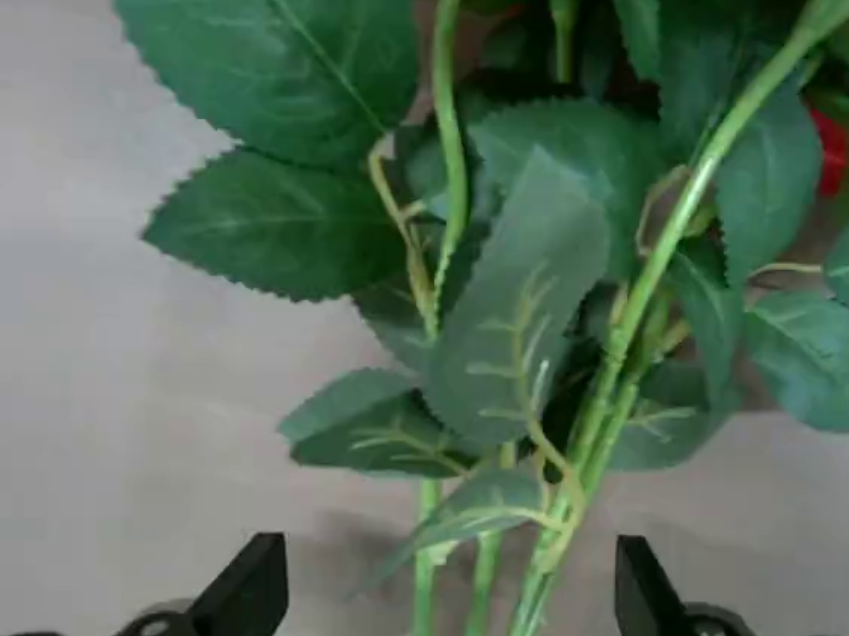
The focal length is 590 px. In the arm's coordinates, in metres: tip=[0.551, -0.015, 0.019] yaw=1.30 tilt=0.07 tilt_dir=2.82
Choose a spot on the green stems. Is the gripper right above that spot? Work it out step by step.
Green stems: at (480, 611)
Going straight down, the gripper lands at: (454, 545)
Gap right in the picture ≈ 0.006 m
Gap up in the picture ≈ -0.026 m
Picture right, in the arm's axes = (cos(yaw), sin(yaw)) = (cos(1.30), sin(1.30)) = (0.267, 0.964)
Picture up, in the arm's axes = (-sin(yaw), cos(yaw)) = (-0.964, 0.267)
Move = gap right × picture right + gap up × picture up = 0.006 × (0.267, 0.964) + (-0.026) × (-0.964, 0.267) = (0.027, -0.001) m
Goal = tip + move = (0.551, -0.015) + (0.027, -0.001) = (0.578, -0.016) m
Length of the move = √(0.027² + (-0.001)²) = 0.027 m
Lined up (within 0.02 m)? 0.027 ≥ 0.02, so no
